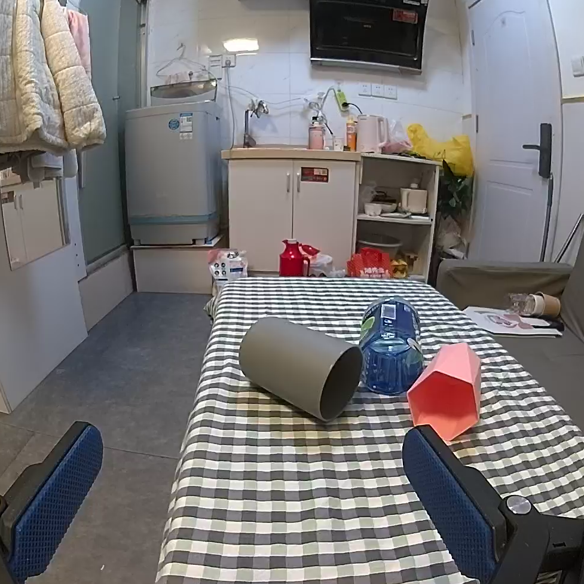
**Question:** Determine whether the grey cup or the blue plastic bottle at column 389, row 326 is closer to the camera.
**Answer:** the grey cup

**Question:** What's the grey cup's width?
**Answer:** around 6.5 cm

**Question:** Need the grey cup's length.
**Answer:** around 11.7 cm

